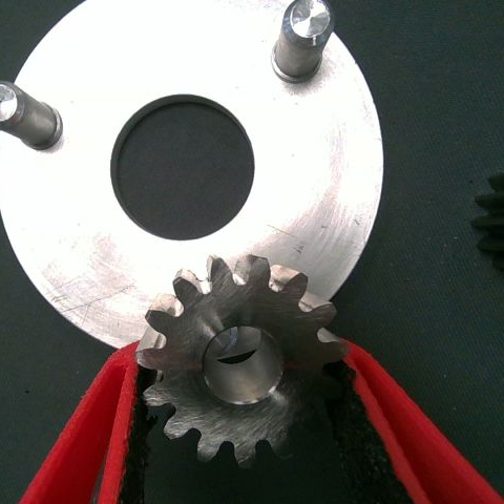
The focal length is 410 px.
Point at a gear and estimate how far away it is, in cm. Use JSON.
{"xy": [230, 326], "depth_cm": 7.6}
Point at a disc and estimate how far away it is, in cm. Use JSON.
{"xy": [116, 57], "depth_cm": 14.1}
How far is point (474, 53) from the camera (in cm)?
13.7
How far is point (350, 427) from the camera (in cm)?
7.5
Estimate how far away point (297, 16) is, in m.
0.11
